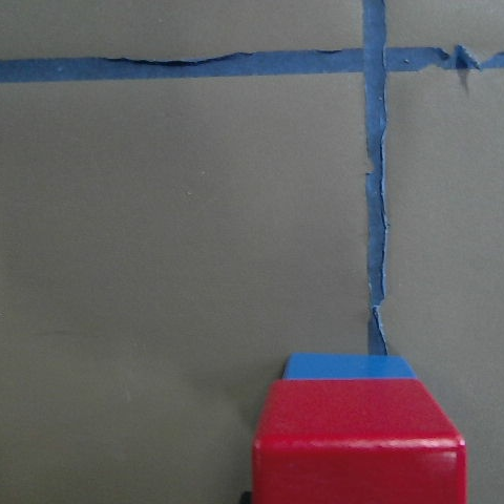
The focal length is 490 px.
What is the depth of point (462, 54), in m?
0.21
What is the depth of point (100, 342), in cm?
21.6
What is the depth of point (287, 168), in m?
0.21
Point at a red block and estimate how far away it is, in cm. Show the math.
Position in the image: (339, 441)
Edges: (254, 441), (463, 441)
Size in pixels = 463 - 254 = 209 px
True size: about 5.9 cm
Distance = focal length * true size / size in pixels = 490 * 5.9 / 209 = 13.8 cm
